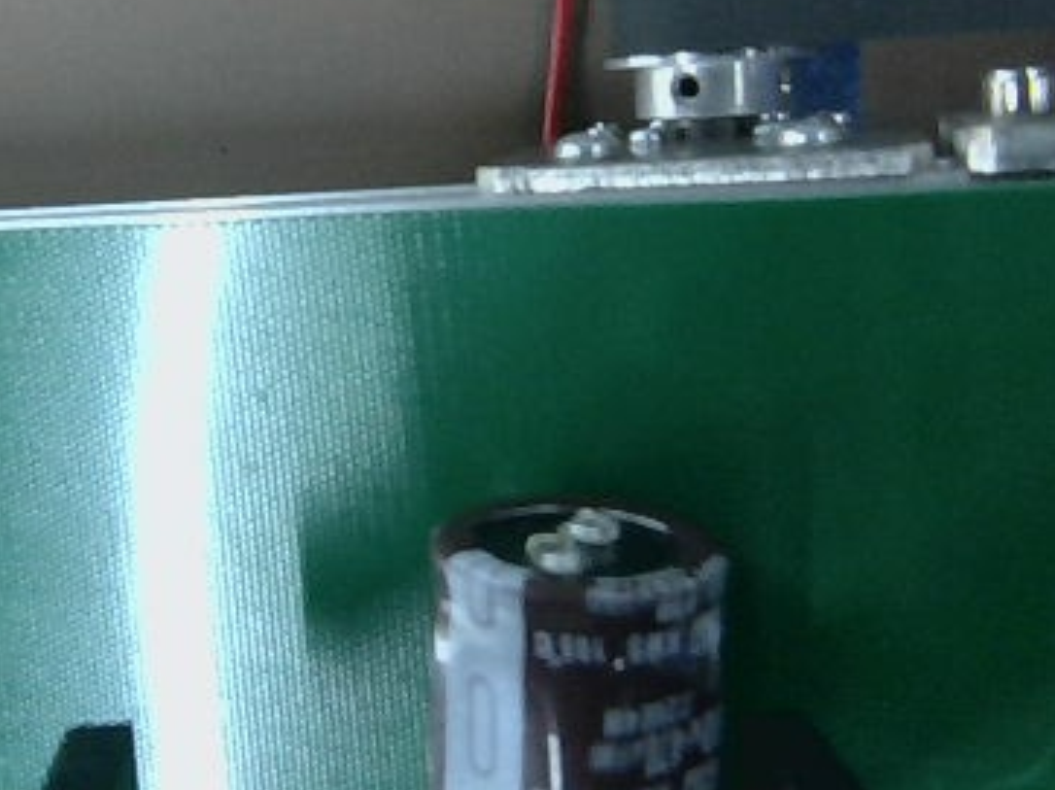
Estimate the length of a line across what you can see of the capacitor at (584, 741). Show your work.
True span ~ 3.0 cm
Edges: (432, 741), (724, 741)
Span in the image = 724 - 432 = 292 px
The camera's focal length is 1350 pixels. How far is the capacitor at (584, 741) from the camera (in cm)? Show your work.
Distance from the camera = focal length * true span / span in the image = 1350 * 3.0 / 292 = 13.9 cm
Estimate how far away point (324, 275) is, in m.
0.163
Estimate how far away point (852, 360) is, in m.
0.146
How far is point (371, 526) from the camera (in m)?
0.166
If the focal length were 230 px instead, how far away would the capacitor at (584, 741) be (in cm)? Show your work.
Distance from the camera = focal length * true span / span in the image = 230 * 3.0 / 292 = 2.4 cm
